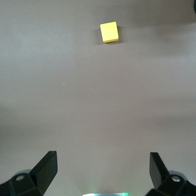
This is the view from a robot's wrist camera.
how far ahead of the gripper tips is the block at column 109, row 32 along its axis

13.7 inches.

